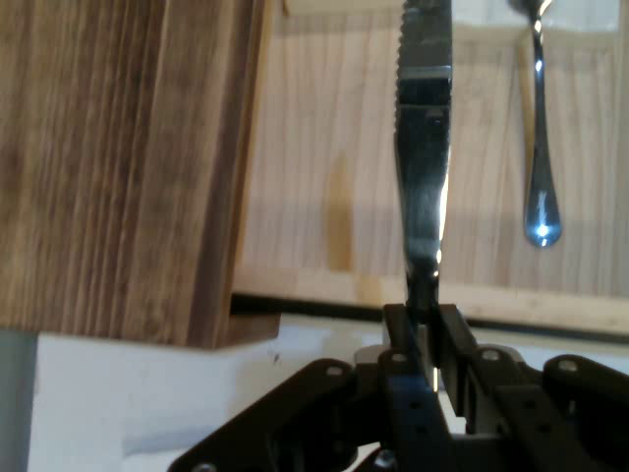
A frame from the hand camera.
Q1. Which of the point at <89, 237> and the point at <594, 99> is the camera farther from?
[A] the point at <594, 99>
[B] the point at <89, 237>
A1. [A] the point at <594, 99>

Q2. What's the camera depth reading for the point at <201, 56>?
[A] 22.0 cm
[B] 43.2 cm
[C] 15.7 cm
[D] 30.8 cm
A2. [D] 30.8 cm

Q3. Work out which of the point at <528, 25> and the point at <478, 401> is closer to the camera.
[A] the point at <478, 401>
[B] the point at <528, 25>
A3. [A] the point at <478, 401>

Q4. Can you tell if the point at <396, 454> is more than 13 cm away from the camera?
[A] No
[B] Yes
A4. [A] No

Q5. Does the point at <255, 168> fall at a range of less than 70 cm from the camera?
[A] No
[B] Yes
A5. [B] Yes

